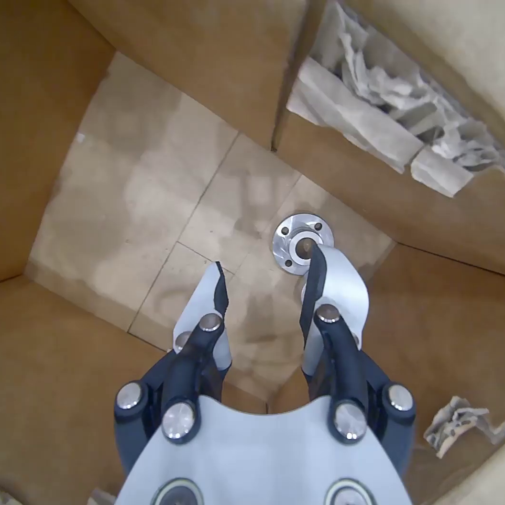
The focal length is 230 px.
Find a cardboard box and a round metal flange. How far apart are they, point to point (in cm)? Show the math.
Cardboard box: pixel (47, 334), depth ≈ 18.5 cm
Round metal flange: pixel (290, 238), depth ≈ 21.6 cm
Gap across the image ≈ 21.8 cm
Depth gap = 21.6 - 18.5 = 3.1 cm
Distance = sqrt(gap across the image^2 + depth gap^2) = sqrt(21.8^2 + 3.1^2) = 22.0 cm
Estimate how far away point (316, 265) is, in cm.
10.7
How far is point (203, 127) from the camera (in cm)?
19.4
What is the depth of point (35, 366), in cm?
15.9
